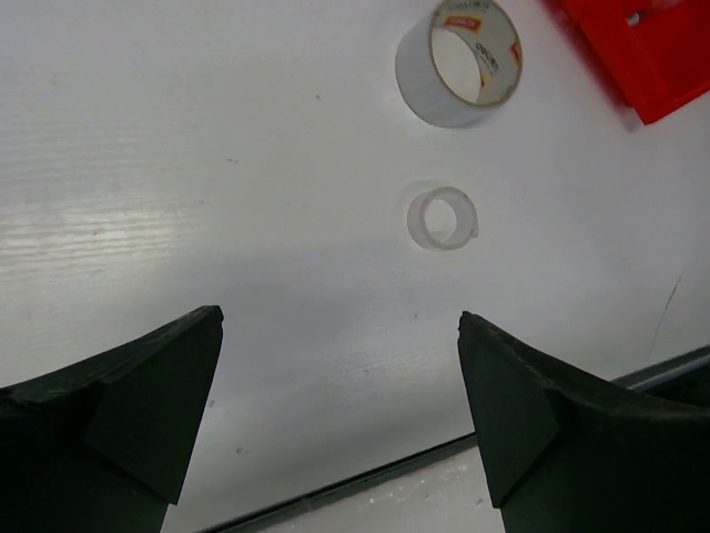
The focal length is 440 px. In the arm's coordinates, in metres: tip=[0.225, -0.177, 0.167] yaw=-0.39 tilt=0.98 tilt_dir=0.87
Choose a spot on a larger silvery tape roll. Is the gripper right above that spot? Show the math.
Larger silvery tape roll: pixel (458, 61)
Where the gripper would land: (250, 300)
Gap right in the image: about 0.163 m
Gap up in the image: about 0.192 m
Image right, in the arm's axes = (cos(yaw), sin(yaw)) = (cos(-0.39), sin(-0.39)) = (0.925, -0.380)
Image up, in the arm's axes = (-sin(yaw), cos(yaw)) = (0.380, 0.925)
Move = gap right * image right + gap up * image up = 0.163 * (0.925, -0.380) + 0.192 * (0.380, 0.925) = (0.224, 0.116) m
Goal = tip + move = (0.225, -0.177) + (0.224, 0.116) = (0.449, -0.061) m
Length of the move = sqrt(0.224^2 + 0.116^2) = 0.252 m
Lined up (within 0.02 m)? 0.252 >= 0.02, so no
